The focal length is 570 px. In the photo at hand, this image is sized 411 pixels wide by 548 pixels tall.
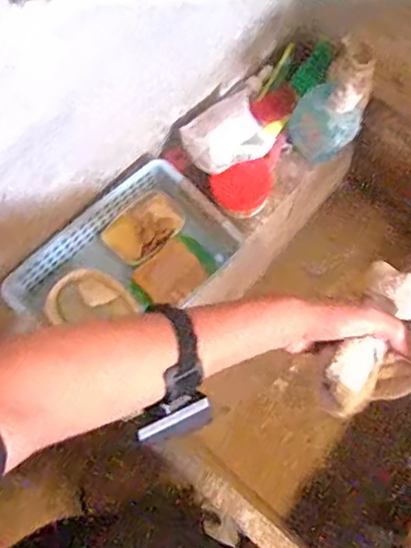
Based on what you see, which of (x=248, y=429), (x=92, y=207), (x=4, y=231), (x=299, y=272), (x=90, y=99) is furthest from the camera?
(x=299, y=272)

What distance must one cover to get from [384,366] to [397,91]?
1.471ft

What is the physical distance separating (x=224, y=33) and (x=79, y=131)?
228 mm

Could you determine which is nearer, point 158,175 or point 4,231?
point 4,231

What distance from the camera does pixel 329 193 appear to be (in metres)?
0.958

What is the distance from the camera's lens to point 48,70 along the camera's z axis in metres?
0.524

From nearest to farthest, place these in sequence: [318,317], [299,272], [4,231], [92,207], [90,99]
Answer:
1. [318,317]
2. [90,99]
3. [4,231]
4. [92,207]
5. [299,272]

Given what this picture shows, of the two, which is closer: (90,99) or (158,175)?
(90,99)

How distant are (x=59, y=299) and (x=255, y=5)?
0.448 m

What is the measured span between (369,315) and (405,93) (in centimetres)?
41.7

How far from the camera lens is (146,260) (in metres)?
0.759

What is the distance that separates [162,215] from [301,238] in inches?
12.73

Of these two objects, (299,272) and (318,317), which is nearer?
(318,317)

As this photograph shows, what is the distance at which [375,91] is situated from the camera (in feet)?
2.633

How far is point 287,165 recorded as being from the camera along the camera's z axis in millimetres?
831

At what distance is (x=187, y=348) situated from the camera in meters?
0.471

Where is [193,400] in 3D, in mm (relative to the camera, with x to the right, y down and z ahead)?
(-9, 109, 499)

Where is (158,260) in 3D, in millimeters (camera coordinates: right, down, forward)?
(-59, -19, 756)

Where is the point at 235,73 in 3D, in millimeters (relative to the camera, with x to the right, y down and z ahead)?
(46, -293, 820)

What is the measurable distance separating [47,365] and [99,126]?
0.328 meters

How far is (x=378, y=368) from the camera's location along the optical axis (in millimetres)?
532

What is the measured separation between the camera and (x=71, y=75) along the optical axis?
54.8 centimetres

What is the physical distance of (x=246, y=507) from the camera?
697 mm
